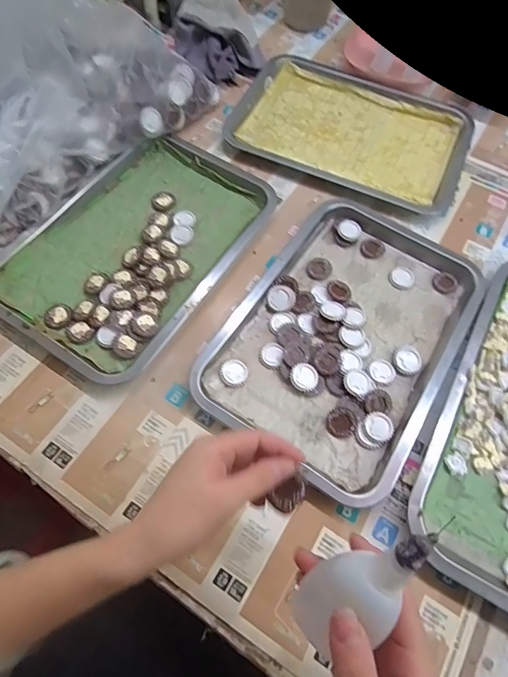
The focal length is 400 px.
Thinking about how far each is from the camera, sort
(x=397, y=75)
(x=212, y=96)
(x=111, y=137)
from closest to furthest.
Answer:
1. (x=111, y=137)
2. (x=212, y=96)
3. (x=397, y=75)

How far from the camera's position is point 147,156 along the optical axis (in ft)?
1.74

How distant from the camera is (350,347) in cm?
41.8

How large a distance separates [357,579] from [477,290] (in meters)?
0.35

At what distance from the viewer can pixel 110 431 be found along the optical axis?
37.8cm

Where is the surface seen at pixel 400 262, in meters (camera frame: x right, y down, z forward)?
(0.176, -0.091, 0.478)

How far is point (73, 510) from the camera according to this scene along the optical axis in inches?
13.80

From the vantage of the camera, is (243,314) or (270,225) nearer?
(243,314)

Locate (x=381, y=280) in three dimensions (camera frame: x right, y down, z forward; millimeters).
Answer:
(149, -68, 466)

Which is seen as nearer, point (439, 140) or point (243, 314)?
point (243, 314)

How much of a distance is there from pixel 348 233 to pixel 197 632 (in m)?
0.51

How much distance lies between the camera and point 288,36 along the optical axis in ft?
2.18

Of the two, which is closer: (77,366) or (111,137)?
(77,366)

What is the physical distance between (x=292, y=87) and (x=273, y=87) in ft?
0.10

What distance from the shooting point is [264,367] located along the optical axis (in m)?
0.41

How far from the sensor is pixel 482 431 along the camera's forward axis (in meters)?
0.38

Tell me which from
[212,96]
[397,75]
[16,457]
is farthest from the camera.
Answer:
[397,75]

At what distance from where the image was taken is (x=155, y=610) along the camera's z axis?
480 millimetres

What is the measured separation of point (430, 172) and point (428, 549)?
0.51 metres

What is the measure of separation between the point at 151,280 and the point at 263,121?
311mm

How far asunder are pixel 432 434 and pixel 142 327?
299 mm

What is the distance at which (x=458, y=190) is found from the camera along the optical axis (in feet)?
1.75

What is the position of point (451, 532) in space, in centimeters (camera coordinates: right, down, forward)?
(17.3, 16.9, 34.9)
